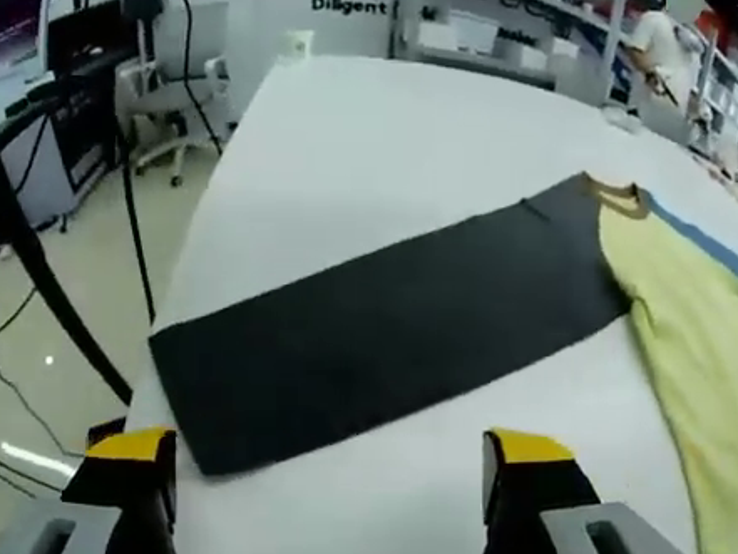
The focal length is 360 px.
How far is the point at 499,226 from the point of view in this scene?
28.4cm

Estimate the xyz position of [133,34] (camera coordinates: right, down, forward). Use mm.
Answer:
(-1436, -1543, 1467)

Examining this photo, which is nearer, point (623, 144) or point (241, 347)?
point (241, 347)

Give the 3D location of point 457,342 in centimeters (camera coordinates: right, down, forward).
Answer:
(5.0, 3.6, 19.4)

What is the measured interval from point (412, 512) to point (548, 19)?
3.321m

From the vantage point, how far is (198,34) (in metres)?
1.513

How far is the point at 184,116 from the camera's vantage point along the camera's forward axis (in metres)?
1.784

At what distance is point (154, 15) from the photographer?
4.725ft

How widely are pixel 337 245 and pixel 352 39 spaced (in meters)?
2.541

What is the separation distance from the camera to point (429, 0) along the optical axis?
1988 mm

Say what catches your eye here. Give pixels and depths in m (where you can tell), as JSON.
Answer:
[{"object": "brown collar", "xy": [615, 196], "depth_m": 0.381}, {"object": "person", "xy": [668, 39]}, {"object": "white table", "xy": [347, 126], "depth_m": 0.416}, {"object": "blue sleeve", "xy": [718, 253]}, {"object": "cup", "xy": [297, 42], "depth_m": 0.701}]

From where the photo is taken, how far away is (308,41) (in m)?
0.715

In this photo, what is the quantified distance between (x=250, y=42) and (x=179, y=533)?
2.557 metres

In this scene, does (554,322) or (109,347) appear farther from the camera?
(109,347)

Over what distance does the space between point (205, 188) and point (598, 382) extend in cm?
187.3

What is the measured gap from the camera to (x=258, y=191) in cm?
28.5

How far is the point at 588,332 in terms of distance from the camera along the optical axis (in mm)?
207

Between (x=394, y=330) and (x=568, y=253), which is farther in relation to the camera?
(x=568, y=253)
